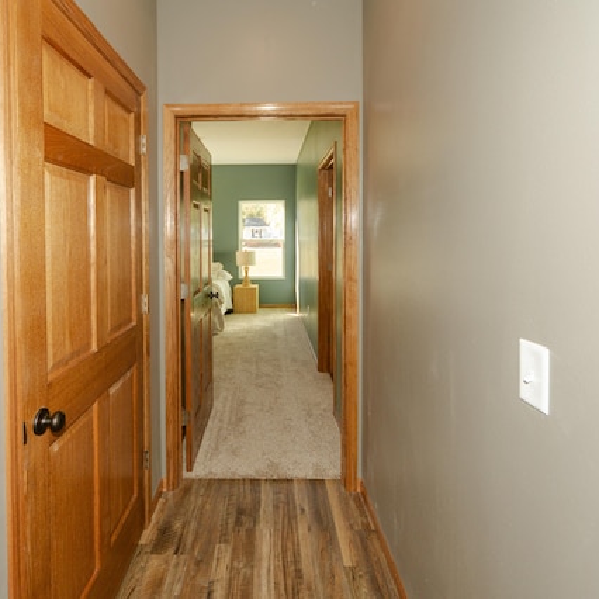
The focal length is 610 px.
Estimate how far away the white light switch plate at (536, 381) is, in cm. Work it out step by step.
Edges: (534, 342), (534, 408)
True size ≈ 12.1 cm
Apparent size = 408 - 342 = 66 px
Depth = focal length * true size / apparent size = 610 * 12.1 / 66 = 111.8 cm
